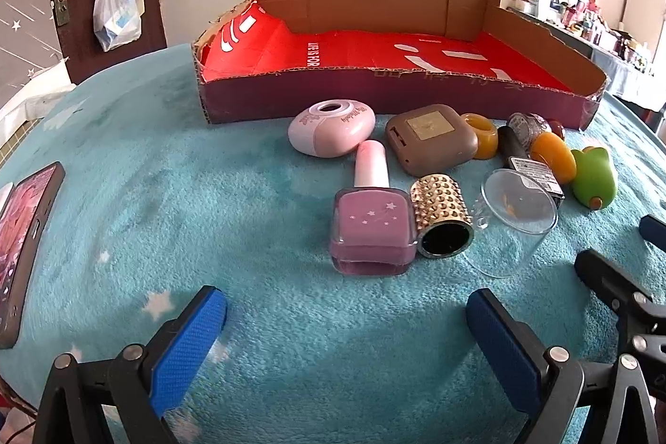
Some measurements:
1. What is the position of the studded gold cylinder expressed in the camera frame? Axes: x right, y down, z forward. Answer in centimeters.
(4.0, 0.5, 11.3)
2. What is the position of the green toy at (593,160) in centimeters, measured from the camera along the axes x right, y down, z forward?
(16.7, -3.2, 14.1)
